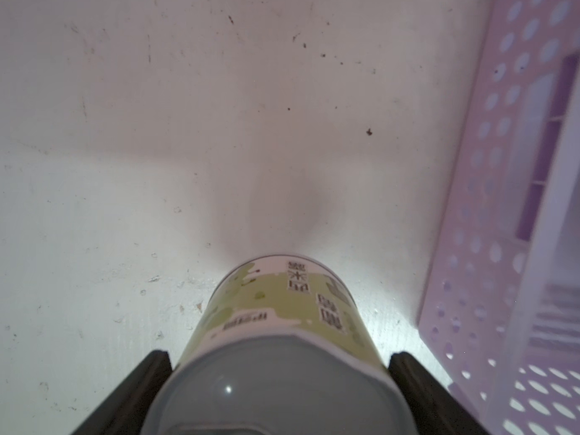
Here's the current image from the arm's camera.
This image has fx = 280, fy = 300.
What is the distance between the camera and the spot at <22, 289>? Approximately 7.2 in.
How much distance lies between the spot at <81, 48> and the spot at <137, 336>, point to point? Approximately 7.0 in.
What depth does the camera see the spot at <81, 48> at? Approximately 6.4 in.
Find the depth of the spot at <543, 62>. Approximately 5.0 in.
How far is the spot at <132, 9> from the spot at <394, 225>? Approximately 8.1 in.
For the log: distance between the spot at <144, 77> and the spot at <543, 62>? Approximately 8.1 in.
